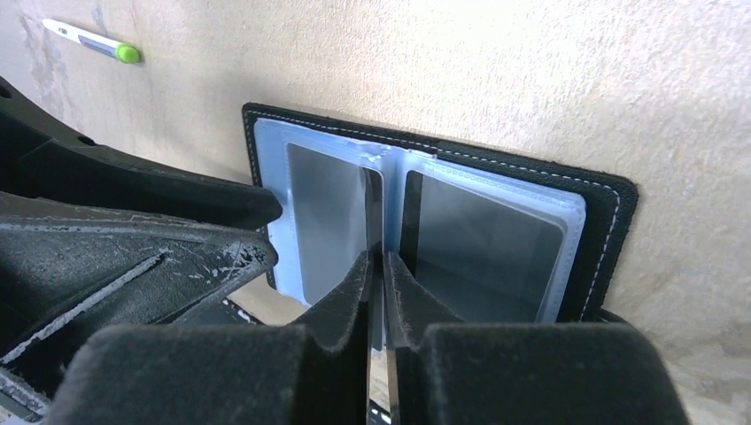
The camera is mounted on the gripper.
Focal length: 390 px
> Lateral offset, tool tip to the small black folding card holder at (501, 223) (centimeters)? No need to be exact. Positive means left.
-4
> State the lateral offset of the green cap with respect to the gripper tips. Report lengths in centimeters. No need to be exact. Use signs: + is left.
15
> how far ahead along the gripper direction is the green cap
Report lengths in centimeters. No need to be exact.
13
